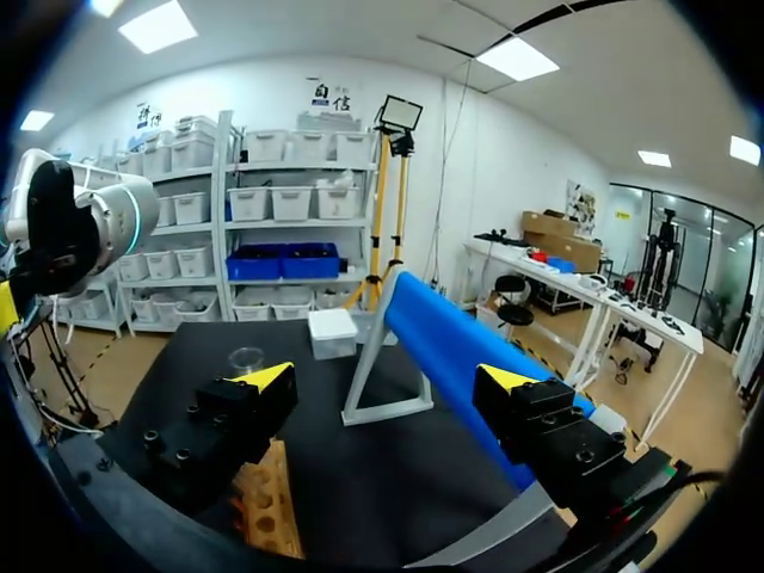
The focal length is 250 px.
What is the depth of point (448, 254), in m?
2.76
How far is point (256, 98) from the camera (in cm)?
164.0
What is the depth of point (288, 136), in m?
1.61
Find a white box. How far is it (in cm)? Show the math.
Position in the image: (332, 327)
Opposite edges: (310, 337), (356, 329)
Apparent size = sqrt((356 - 310)^2 + (337 - 329)^2) = 47 px
Actual size: about 10.5 cm
Distance = focal length * actual size / apparent size = 250 * 10.5 / 47 = 55.9 cm
